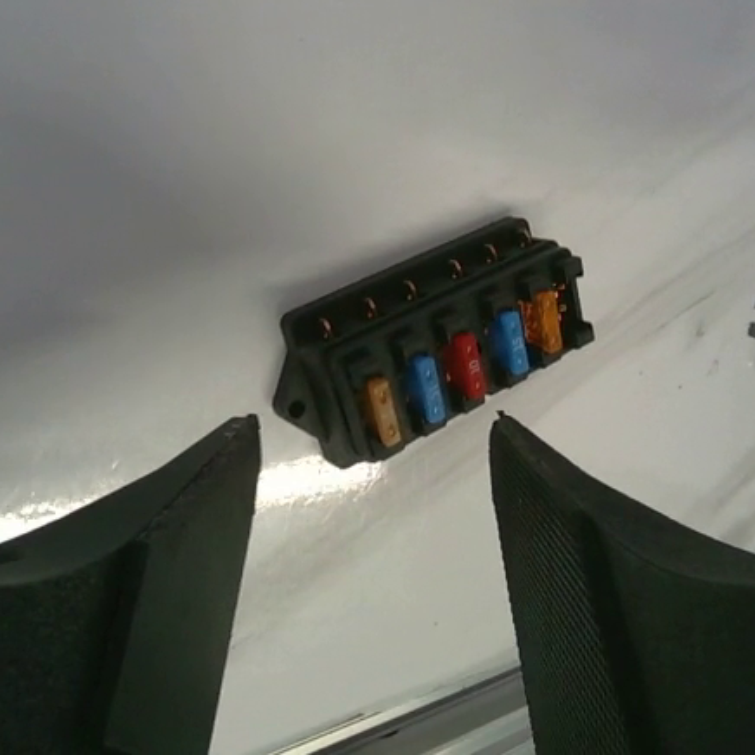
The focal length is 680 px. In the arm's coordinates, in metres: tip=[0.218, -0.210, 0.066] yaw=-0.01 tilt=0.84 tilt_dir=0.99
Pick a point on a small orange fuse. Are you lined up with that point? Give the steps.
Small orange fuse: pixel (380, 407)
Spot straight below the gripper: (248, 368)
Error right in the image ~ 0.023 m
Error up in the image ~ -0.007 m
Image right, in the arm's axes = (cos(yaw), sin(yaw)) = (cos(-0.01), sin(-0.01)) = (1.000, -0.010)
Image up, in the arm's axes = (-sin(yaw), cos(yaw)) = (0.010, 1.000)
Move = error right * image right + error up * image up = 0.023 * (1.000, -0.010) + (-0.007) * (0.010, 1.000) = (0.023, -0.007) m
Target = tip + move = (0.218, -0.210) + (0.023, -0.007) = (0.241, -0.217) m
Length of the move = sqrt(0.023**2 + (-0.007)**2) = 0.024 m
Lined up (within 0.02 m)? 0.024 >= 0.02, so no
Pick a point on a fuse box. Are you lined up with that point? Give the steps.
Fuse box: pixel (406, 348)
Spot straight below the gripper: (248, 368)
Error right in the image ~ 0.034 m
Error up in the image ~ 0.008 m
Image right, in the arm's axes = (cos(yaw), sin(yaw)) = (cos(-0.01), sin(-0.01)) = (1.000, -0.010)
Image up, in the arm's axes = (-sin(yaw), cos(yaw)) = (0.010, 1.000)
Move = error right * image right + error up * image up = 0.034 * (1.000, -0.010) + 0.008 * (0.010, 1.000) = (0.034, 0.008) m
Target = tip + move = (0.218, -0.210) + (0.034, 0.008) = (0.252, -0.202) m
Length of the move = sqrt(0.034**2 + 0.008**2) = 0.035 m
Lined up (within 0.02 m)? 0.035 >= 0.02, so no
